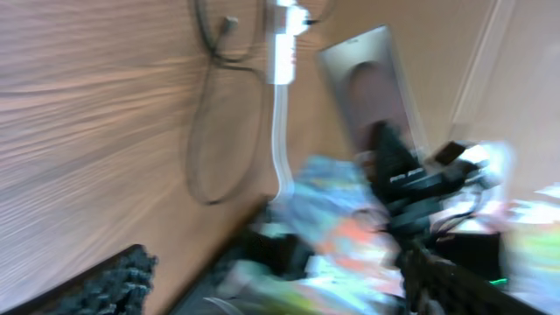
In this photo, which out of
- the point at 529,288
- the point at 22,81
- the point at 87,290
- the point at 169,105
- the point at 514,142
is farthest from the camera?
the point at 529,288

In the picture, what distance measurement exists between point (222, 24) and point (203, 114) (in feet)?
0.437

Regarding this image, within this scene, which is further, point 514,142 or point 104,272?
point 514,142

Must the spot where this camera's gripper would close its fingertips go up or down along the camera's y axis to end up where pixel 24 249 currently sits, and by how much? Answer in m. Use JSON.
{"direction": "down", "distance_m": 0.047}

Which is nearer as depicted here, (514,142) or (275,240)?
(275,240)

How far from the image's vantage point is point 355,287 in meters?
0.574

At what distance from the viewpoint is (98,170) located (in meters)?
0.291

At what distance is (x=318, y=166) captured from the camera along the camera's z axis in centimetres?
115.5

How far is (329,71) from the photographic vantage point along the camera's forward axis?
302mm

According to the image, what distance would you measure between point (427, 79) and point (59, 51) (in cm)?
88.9

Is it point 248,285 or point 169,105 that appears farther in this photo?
point 248,285

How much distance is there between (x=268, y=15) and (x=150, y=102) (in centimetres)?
30.4

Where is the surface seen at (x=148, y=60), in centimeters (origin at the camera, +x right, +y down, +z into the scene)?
(-14.8, -10.8, 31.5)

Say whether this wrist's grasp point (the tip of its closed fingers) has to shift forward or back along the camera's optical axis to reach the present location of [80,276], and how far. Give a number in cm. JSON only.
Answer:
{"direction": "back", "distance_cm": 2.6}

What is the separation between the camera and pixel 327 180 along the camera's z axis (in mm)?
1150

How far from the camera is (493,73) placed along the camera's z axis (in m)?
0.776

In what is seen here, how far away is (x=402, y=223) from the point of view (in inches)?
12.13

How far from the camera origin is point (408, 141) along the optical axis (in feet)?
1.035

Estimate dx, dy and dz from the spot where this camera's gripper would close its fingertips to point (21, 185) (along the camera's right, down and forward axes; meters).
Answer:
(-0.214, -0.011, 0.138)

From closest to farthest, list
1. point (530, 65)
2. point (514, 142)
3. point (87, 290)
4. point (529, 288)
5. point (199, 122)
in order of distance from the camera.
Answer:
1. point (87, 290)
2. point (199, 122)
3. point (530, 65)
4. point (514, 142)
5. point (529, 288)

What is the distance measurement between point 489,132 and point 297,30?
690 mm

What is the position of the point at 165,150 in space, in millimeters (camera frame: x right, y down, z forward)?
(-151, -10, 372)

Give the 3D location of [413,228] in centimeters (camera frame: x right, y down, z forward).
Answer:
(15.4, 8.3, 33.0)

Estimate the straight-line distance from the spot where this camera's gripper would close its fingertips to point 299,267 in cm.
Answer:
47.2

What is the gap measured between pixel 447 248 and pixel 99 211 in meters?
0.391

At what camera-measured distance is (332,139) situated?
3.611 feet

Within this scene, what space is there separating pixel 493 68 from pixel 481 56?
4.7 centimetres
